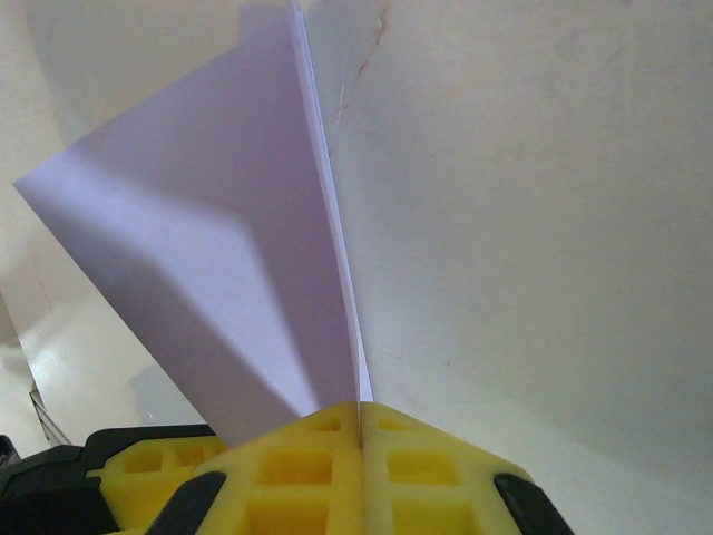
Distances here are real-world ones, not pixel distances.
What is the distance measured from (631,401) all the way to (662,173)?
4.1 cm

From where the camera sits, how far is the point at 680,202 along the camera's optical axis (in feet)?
0.214

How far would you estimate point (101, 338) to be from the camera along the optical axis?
28.7 cm

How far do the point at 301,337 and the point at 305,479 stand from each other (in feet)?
0.159

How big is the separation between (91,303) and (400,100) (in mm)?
264

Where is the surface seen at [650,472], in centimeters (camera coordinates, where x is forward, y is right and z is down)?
(8.1, 5.5, 3.8)

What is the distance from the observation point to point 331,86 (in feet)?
0.330

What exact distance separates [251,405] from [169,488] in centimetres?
2.9

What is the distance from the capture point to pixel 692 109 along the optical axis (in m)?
0.061

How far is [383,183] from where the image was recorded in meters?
0.100

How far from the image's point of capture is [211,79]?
117 millimetres

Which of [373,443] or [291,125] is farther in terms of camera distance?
[291,125]

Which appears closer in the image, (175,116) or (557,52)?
(557,52)

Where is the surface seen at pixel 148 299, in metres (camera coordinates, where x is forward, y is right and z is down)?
(0.133, -0.063, 0.010)

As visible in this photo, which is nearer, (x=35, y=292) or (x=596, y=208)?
(x=596, y=208)

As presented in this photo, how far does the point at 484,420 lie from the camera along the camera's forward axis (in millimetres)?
102

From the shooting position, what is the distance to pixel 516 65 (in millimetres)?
74

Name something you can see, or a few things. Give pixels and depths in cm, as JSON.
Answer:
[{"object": "lilac paper plane", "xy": [223, 256], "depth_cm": 12.2}]
